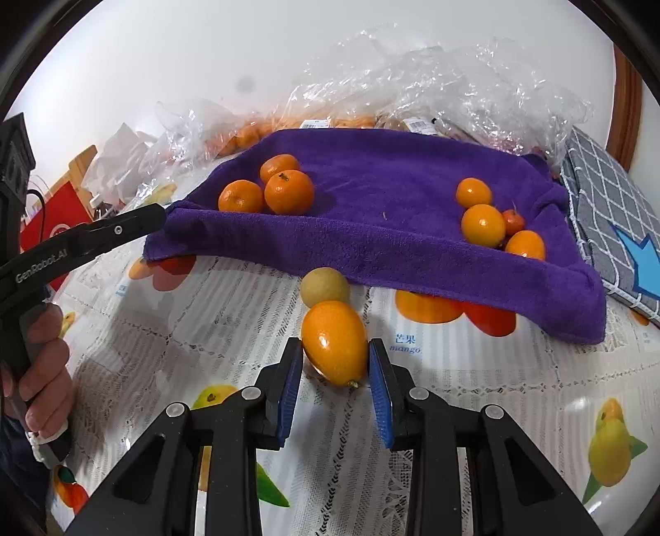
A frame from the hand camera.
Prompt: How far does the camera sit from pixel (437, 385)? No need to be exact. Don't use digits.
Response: eleven centimetres

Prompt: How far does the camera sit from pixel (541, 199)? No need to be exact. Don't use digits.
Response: sixteen centimetres

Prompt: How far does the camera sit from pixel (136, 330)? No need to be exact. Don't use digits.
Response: fifteen centimetres

